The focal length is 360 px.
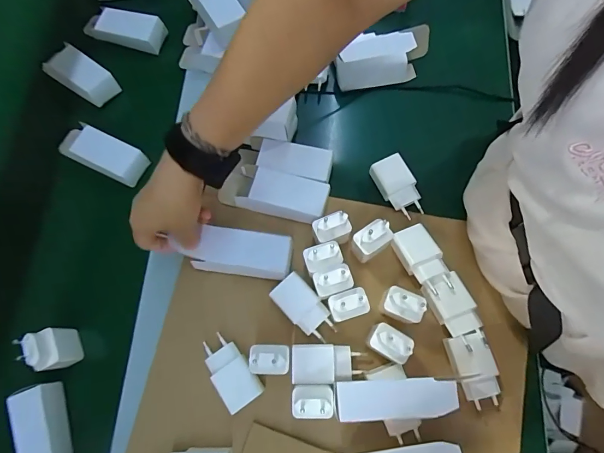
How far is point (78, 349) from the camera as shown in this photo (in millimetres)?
429

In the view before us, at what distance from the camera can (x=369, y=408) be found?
1.062ft

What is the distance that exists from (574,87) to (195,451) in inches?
16.73

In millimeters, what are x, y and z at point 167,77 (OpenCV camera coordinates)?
(-216, -240, 587)

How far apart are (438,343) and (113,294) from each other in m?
0.405

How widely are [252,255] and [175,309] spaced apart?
111 mm

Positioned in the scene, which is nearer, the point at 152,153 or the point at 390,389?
the point at 390,389

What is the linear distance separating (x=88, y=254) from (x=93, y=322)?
8.9 centimetres

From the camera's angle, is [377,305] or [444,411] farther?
[377,305]

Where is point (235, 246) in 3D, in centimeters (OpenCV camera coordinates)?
(-7.4, 2.3, 40.3)

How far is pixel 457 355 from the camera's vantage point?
371 millimetres

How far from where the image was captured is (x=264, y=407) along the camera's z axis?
393 millimetres

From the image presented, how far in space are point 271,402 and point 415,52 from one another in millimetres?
482

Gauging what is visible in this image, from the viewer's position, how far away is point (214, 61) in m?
0.500

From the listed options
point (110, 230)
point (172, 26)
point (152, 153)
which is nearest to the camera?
point (110, 230)

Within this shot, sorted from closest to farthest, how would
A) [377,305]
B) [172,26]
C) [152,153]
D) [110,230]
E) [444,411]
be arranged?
[444,411] < [377,305] < [110,230] < [172,26] < [152,153]

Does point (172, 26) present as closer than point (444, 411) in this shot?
No

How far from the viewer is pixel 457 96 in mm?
498

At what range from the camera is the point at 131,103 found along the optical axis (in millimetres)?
584

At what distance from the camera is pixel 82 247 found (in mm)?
452

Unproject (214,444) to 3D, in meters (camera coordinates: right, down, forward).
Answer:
(-0.091, 0.228, 0.381)

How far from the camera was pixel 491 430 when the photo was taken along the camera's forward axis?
37.1 cm

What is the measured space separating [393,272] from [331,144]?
0.221m
